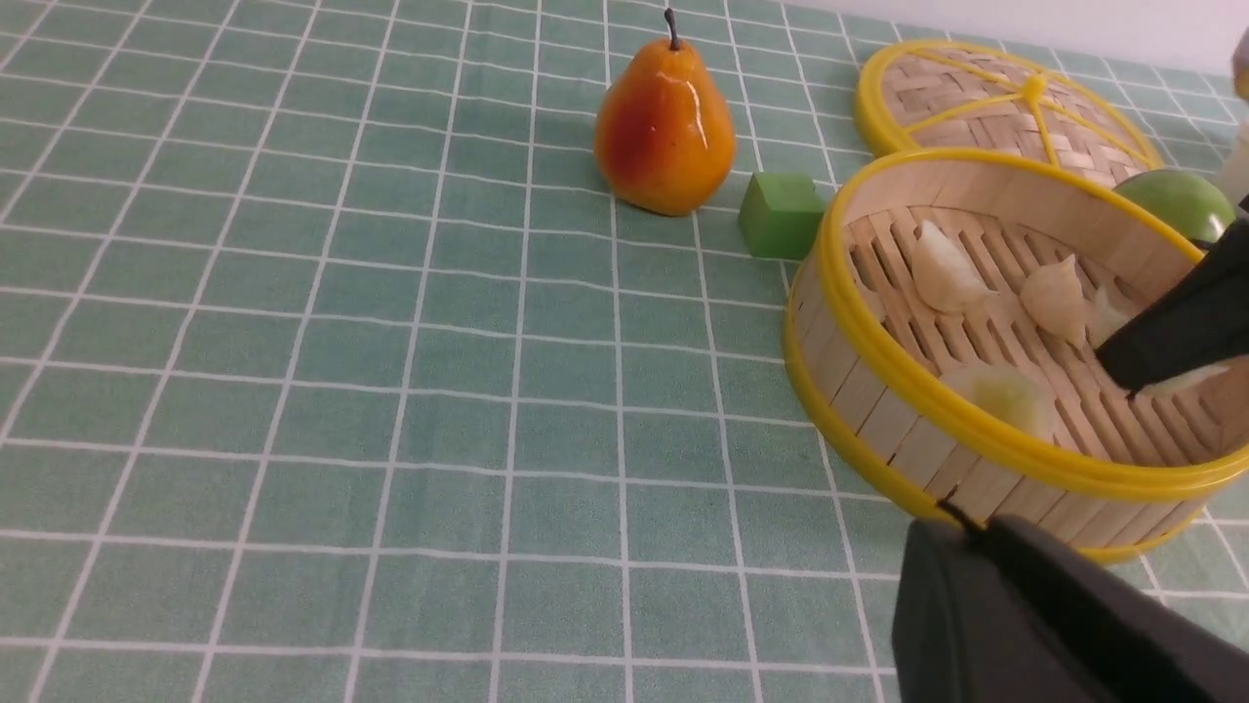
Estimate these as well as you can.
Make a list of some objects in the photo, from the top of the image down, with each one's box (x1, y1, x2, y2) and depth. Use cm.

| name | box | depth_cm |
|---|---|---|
| orange pear | [593, 9, 736, 217] | 46.2 |
| round woven tray | [854, 40, 1163, 187] | 61.9 |
| round wooden basket | [784, 148, 1249, 562] | 33.9 |
| small green block | [738, 173, 826, 260] | 47.1 |
| pale garlic bulb | [911, 221, 994, 313] | 43.7 |
| pale garlic bulb | [1019, 254, 1089, 347] | 44.6 |
| pale garlic bulb | [940, 362, 1057, 442] | 37.7 |

